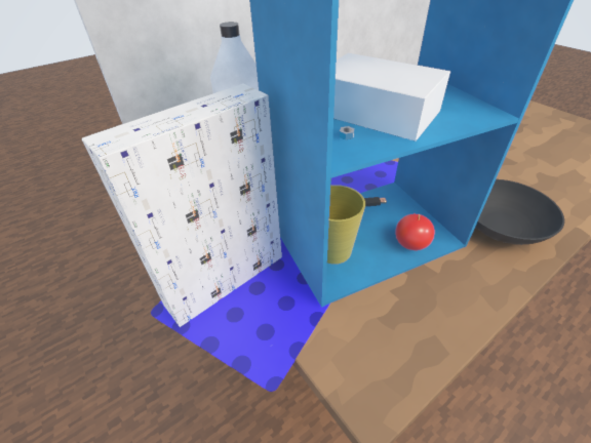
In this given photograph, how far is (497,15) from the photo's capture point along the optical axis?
0.422m

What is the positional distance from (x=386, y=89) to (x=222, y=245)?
28.6 centimetres

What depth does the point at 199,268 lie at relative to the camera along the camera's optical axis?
472mm

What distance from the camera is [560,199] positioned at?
68.8 cm

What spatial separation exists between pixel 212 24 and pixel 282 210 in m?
0.473

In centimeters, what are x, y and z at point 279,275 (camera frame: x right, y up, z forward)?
(-2.6, -8.7, 57.0)

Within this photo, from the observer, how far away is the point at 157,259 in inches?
16.39

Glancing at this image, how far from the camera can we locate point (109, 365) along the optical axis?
1307 mm

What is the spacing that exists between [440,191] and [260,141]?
353mm

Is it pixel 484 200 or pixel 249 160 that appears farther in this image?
pixel 484 200

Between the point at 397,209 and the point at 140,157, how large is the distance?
48.1 cm

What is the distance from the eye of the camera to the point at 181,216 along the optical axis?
407 millimetres

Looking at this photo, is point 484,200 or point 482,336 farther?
point 484,200

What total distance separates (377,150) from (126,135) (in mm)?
261

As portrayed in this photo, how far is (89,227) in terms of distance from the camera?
1.861 m

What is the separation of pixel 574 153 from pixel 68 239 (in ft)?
6.818

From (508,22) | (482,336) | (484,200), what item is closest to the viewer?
(508,22)

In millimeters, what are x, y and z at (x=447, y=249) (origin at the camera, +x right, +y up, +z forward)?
(259, -48, 591)

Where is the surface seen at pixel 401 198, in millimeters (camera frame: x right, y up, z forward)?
(212, 46, 694)

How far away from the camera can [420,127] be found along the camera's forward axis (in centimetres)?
39.7

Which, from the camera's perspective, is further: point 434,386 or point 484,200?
point 484,200

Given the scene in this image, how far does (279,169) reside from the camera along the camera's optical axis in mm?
509

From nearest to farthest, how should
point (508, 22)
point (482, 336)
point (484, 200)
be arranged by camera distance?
point (508, 22) → point (482, 336) → point (484, 200)
